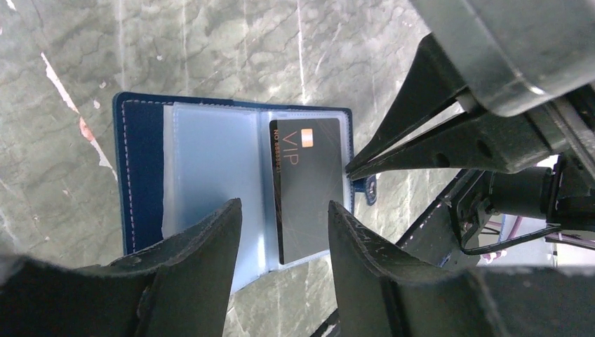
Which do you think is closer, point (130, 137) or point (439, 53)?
point (439, 53)

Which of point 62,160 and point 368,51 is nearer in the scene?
point 62,160

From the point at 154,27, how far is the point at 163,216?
9.1 centimetres

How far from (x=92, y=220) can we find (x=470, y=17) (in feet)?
0.502

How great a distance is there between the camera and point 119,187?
0.442 ft

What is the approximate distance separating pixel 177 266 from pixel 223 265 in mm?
41

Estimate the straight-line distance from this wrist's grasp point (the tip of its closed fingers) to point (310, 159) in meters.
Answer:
0.047

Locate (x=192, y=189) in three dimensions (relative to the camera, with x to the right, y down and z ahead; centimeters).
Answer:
(-4.5, 0.9, 13.2)

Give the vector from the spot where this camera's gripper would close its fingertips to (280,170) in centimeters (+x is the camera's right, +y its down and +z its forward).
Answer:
(-0.3, -1.7, 2.6)

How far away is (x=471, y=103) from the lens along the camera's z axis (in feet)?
0.366

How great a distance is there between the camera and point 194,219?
0.439 ft

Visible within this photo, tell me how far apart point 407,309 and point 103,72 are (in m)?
0.148

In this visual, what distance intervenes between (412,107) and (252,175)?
8.7cm

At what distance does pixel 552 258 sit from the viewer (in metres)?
0.663

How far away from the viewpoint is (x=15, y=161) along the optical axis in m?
0.116

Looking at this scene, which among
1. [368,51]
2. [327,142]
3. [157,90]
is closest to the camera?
[157,90]

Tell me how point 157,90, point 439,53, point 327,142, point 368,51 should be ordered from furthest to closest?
point 368,51
point 327,142
point 157,90
point 439,53

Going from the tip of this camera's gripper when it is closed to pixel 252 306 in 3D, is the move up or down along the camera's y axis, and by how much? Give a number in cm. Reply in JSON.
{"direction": "down", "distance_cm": 6.7}

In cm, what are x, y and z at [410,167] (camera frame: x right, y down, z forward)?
(5.8, -0.1, 15.4)

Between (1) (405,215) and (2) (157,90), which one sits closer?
(2) (157,90)

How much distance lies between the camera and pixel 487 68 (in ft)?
0.171

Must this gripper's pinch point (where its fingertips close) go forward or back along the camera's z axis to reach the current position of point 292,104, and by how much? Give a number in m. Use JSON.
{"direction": "forward", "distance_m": 0.045}

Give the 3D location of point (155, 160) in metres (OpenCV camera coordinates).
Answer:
(-0.060, -0.004, 0.128)

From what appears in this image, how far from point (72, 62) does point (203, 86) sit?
56 mm

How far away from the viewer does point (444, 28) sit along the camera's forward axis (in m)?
0.054

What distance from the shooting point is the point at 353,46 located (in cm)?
23.1

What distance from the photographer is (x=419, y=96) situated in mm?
126
